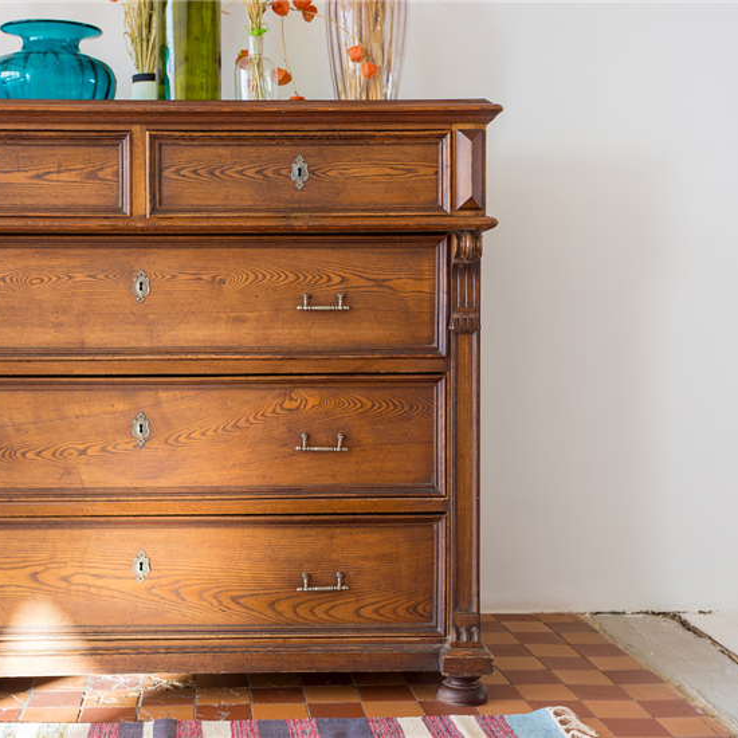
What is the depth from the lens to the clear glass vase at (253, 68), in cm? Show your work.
Edges: (254, 35), (255, 99)
Physical span across the view ~ 15.9 cm
Span in the image = sqrt((255 - 254)**2 + (99 - 35)**2) = 64 px
Focal length ~ 820 px
Depth = focal length * physical span / span in the image = 820 * 15.9 / 64 = 203.7 cm
